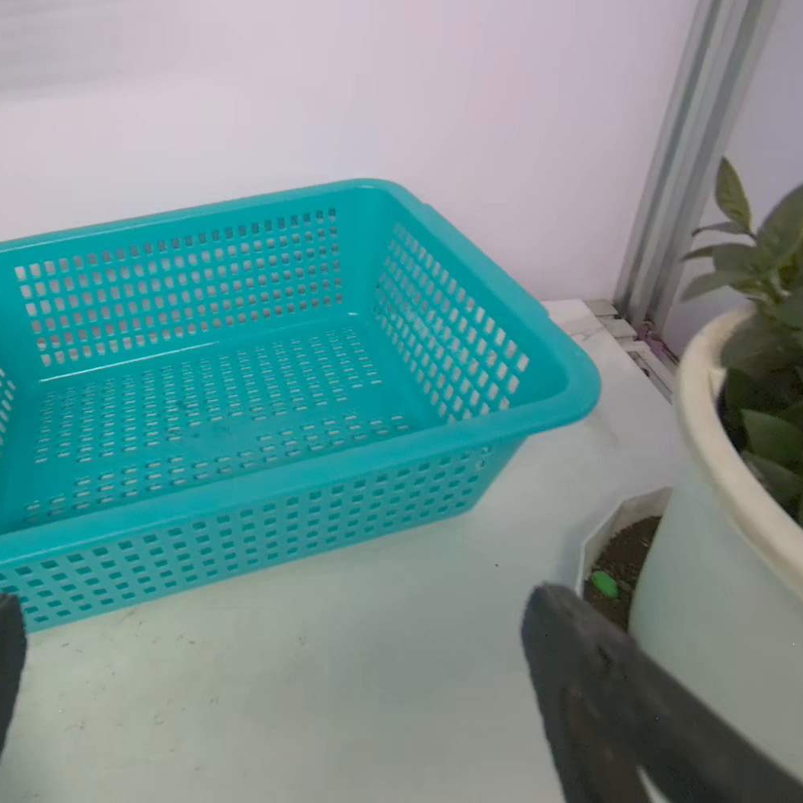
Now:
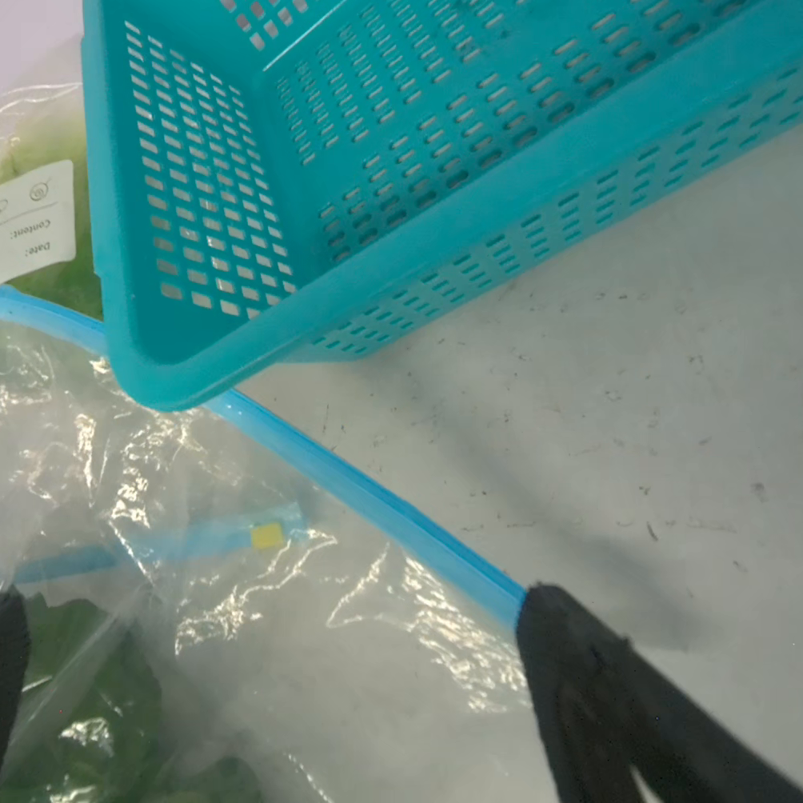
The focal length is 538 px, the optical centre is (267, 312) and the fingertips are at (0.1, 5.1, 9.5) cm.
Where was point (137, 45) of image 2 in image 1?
out of view
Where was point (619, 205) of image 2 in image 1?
[218, 565]
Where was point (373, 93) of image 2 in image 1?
[107, 434]
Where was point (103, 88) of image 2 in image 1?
out of view
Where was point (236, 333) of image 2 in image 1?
out of view
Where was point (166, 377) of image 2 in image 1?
out of view
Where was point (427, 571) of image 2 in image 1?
out of view
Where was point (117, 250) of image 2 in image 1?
out of view
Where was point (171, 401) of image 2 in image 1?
out of view
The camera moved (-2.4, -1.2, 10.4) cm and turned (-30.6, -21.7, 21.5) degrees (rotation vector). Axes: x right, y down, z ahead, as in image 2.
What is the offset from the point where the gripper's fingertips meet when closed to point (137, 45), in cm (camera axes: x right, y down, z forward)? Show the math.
In image 1: out of view, so can't triangulate
Depth by eye ≈ 27.0 cm
Right of the camera ≈ -6.6 cm
Down from the camera ≈ -12.5 cm
Offset = (right, down, depth) - fingertips = (-6.6, -12.5, 27.0) - (0.1, 5.1, 9.5) = (-6.7, -17.6, 17.5) cm
Between the fingers? no
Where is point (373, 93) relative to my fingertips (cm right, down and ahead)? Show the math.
In image 1: (107, 434)
Lens distortion: small, but non-square pixels can throw off triangulation
Depth by eye ≈ 28.3 cm
Right of the camera ≈ 5.6 cm
Down from the camera ≈ -10.8 cm
Offset = (right, down, depth) - fingertips = (5.6, -10.8, 28.3) - (0.1, 5.1, 9.5) = (5.5, -15.9, 18.8) cm
Between the fingers? no
